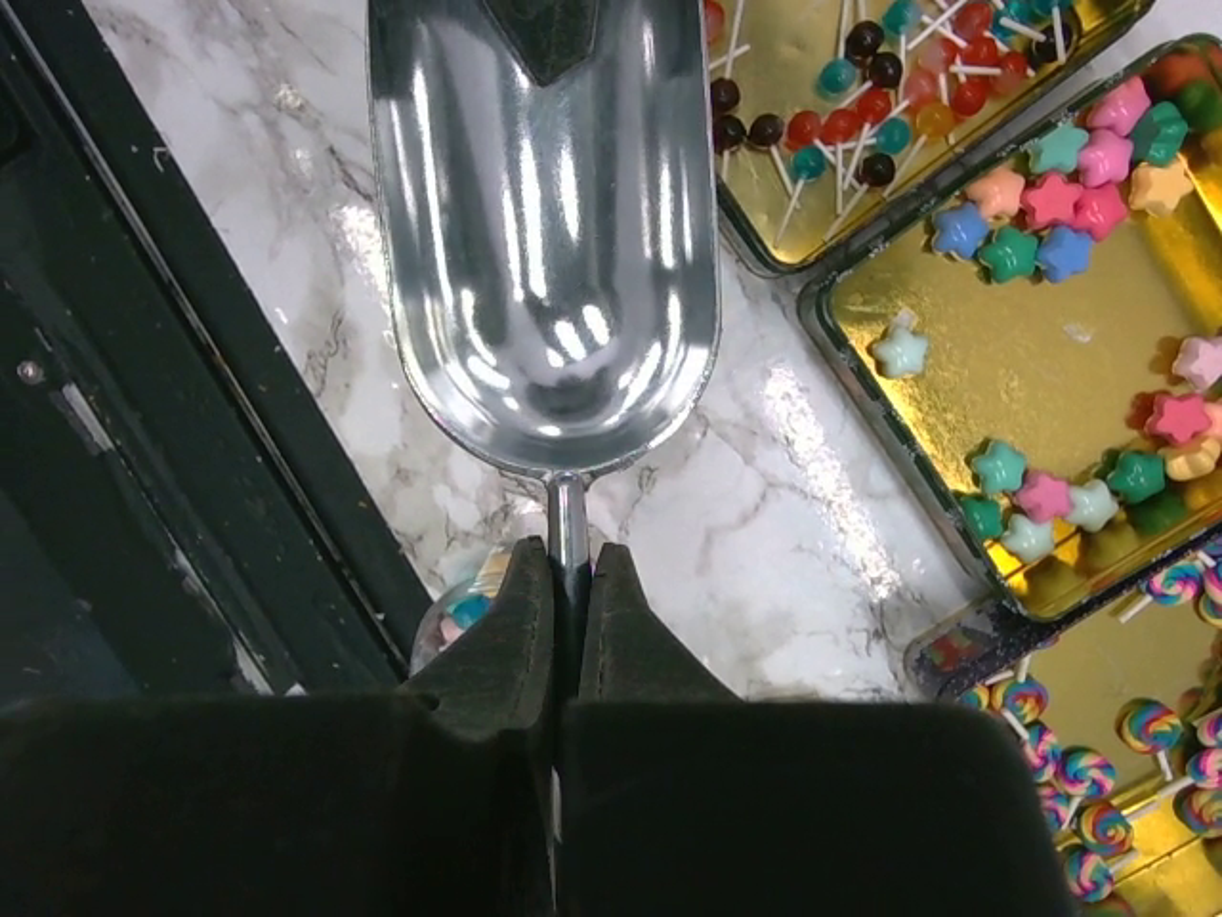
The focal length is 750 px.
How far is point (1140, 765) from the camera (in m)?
0.367
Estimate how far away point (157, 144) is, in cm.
34.1
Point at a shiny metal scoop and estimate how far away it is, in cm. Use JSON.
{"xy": [548, 211], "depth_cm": 12.6}
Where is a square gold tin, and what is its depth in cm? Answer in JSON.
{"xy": [791, 33], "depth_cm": 31.7}
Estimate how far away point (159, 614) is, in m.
0.377
